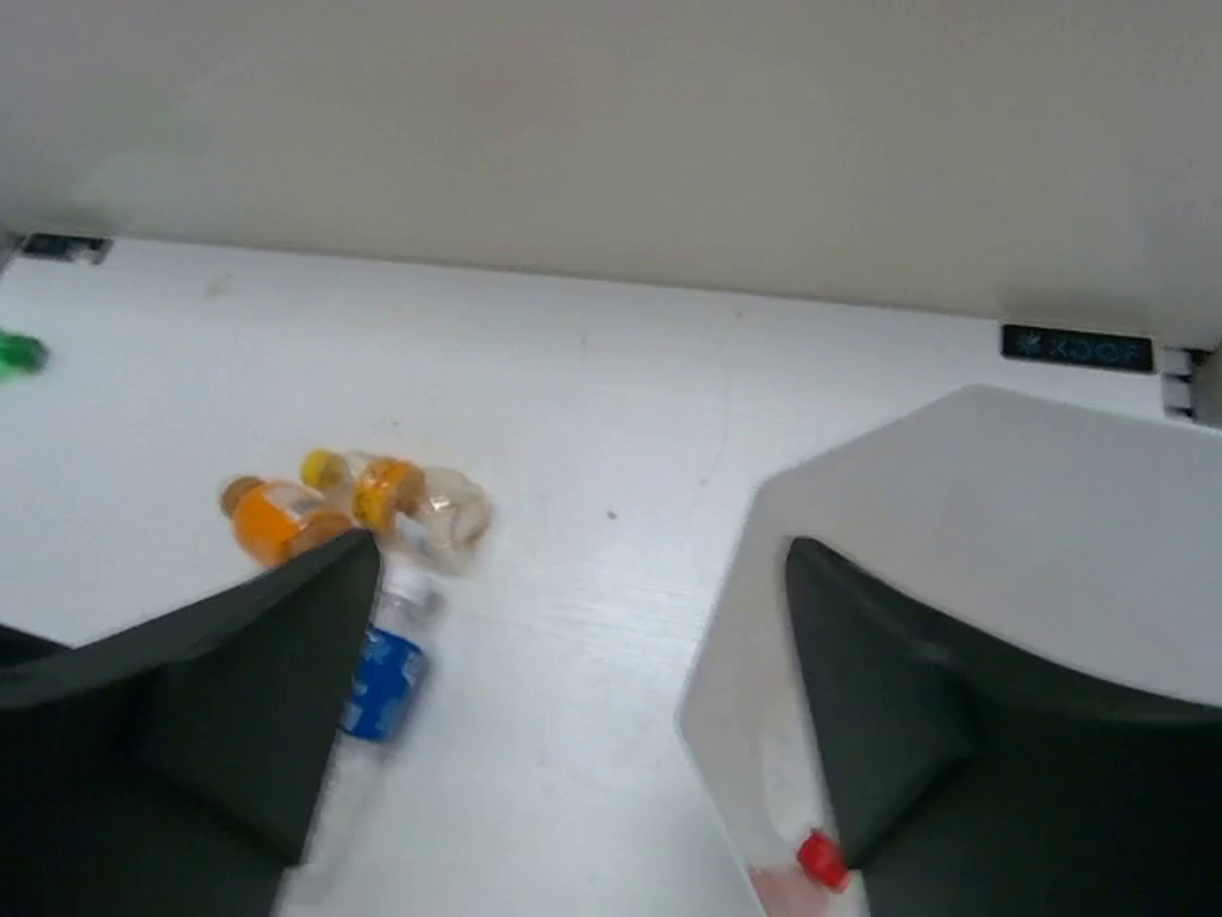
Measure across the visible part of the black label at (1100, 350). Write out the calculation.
Actual size ≈ 11.2 cm
Edges: (1002, 340), (1154, 356)
Size in pixels = √((1154 - 1002)² + (356 - 340)²) = 153 px
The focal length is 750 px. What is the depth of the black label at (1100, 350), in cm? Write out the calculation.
Depth = focal length · actual size / size in pixels = 750 · 11.2 / 153 = 54.9 cm
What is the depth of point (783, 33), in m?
0.43
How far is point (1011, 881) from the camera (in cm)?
7.0
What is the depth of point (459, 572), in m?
0.58
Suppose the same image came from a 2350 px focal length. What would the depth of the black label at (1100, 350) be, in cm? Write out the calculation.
Depth = focal length · actual size / size in pixels = 2350 · 11.2 / 153 = 172.0 cm
